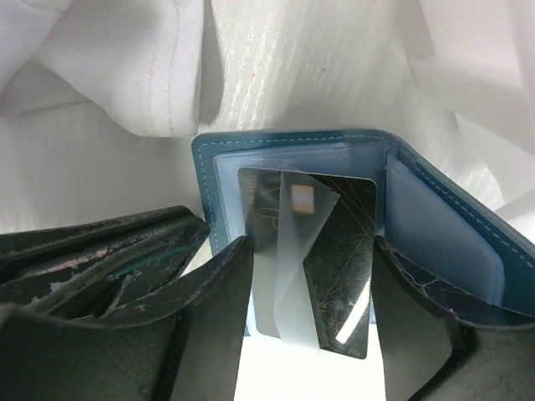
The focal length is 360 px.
Depth of the white cloth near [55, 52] from the viewer? No need to be exact. Answer: 4 inches
How far should you strafe to line up with the white cloth? No need to be exact. Answer: Left by 3 inches
